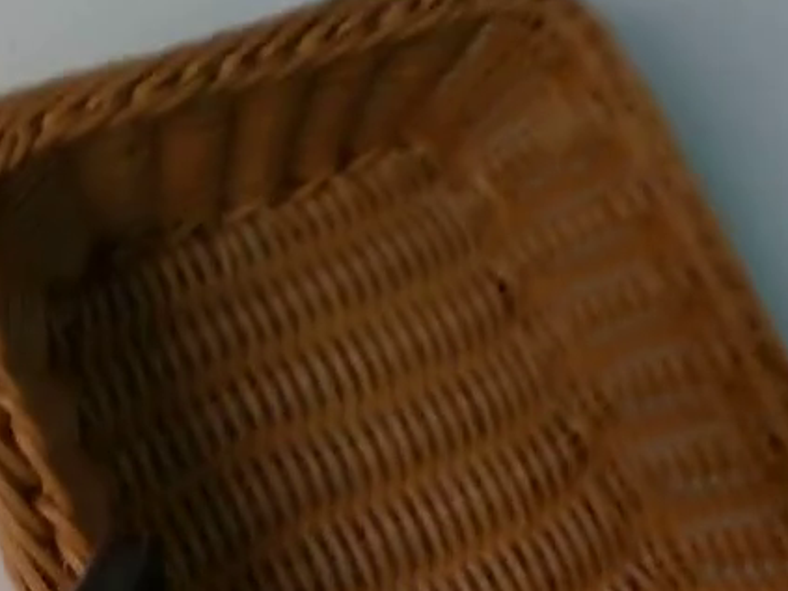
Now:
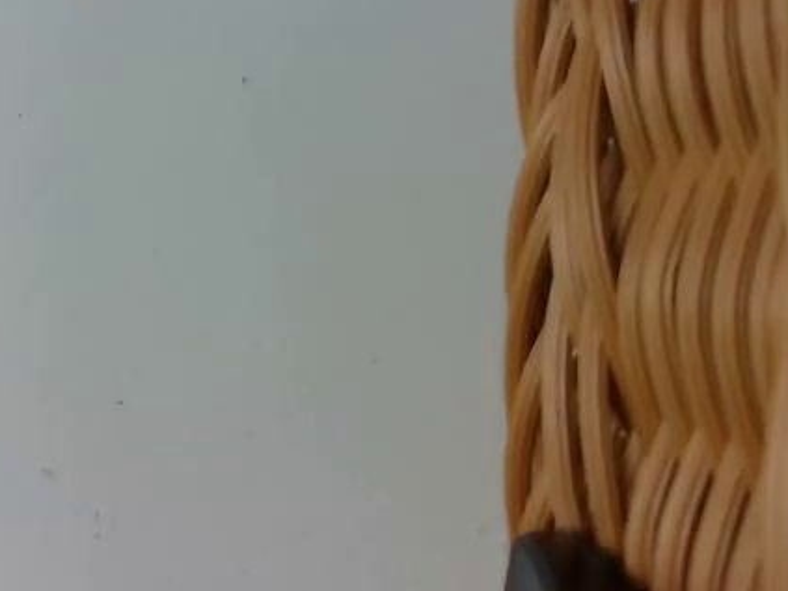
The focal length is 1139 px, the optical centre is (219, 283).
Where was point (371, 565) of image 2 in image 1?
out of view
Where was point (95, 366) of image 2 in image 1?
out of view
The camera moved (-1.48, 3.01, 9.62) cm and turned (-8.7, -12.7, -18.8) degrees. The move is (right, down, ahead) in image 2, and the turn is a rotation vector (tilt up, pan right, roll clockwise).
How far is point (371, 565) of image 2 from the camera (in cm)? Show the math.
Match in image 1: out of view, so can't triangulate
Depth: about 21.1 cm
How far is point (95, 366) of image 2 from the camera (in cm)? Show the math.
Match in image 1: out of view, so can't triangulate
Depth: about 20.8 cm
